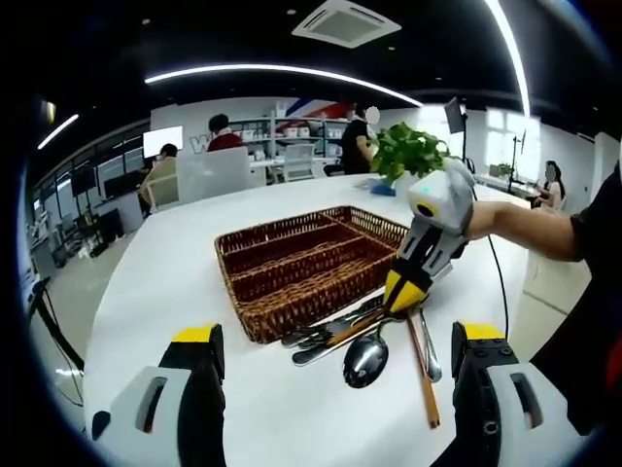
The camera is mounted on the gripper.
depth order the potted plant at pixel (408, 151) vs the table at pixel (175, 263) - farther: The potted plant.
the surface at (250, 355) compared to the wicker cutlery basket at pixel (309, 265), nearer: The surface at (250, 355).
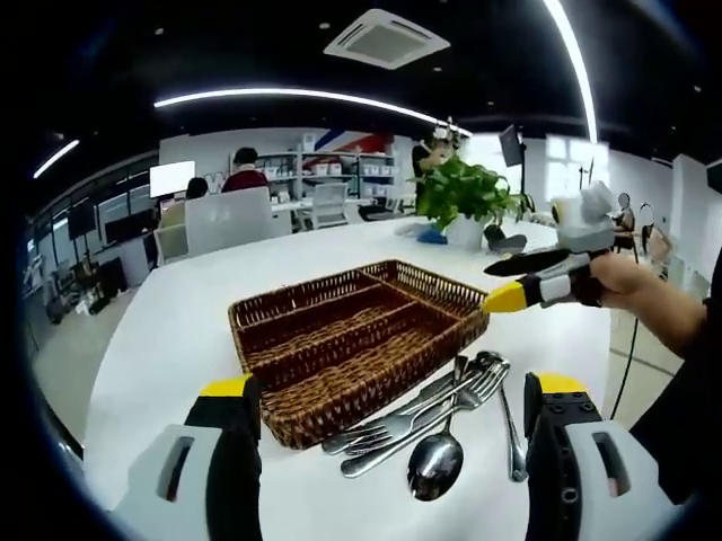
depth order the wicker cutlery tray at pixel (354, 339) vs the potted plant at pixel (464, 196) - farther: The potted plant.
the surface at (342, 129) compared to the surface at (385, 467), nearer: The surface at (385, 467).
